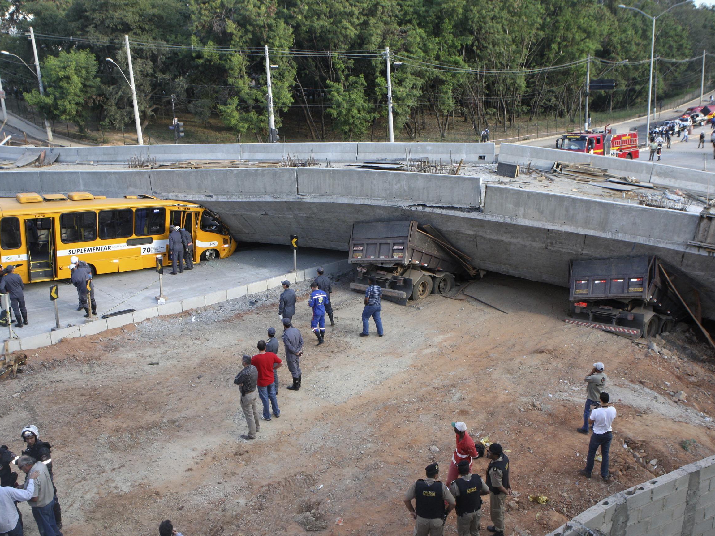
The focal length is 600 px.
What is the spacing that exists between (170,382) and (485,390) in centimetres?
608

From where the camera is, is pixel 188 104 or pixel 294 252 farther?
pixel 188 104

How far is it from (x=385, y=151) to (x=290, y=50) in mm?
22920

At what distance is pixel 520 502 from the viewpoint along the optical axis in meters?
8.13

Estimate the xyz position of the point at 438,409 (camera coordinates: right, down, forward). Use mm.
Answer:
(1441, 2529, 10749)

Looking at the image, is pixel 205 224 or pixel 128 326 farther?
pixel 205 224

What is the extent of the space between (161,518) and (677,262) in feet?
40.4

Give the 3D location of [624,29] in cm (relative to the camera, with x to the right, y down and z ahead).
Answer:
(3045, -2727, 6863)

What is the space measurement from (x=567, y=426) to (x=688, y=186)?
11348 millimetres

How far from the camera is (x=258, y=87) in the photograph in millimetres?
42917

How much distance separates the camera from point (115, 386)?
11465mm

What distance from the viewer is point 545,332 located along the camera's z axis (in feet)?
47.7

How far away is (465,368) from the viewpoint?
12.6 metres

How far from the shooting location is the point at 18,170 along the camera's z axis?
22575mm

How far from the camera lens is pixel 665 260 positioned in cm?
1419

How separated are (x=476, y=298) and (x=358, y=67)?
101 ft

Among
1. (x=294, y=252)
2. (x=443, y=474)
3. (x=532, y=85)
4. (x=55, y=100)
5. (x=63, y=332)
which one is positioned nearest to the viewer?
(x=443, y=474)

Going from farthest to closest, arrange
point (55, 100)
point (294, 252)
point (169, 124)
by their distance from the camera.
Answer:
point (169, 124), point (55, 100), point (294, 252)

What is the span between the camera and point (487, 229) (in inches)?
638

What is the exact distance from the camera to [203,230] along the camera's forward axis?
62.5 ft

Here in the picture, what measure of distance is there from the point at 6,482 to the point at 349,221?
12.3 metres

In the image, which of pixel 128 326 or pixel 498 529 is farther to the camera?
pixel 128 326

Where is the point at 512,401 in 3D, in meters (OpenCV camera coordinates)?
(2.86, 2.47, 11.12)
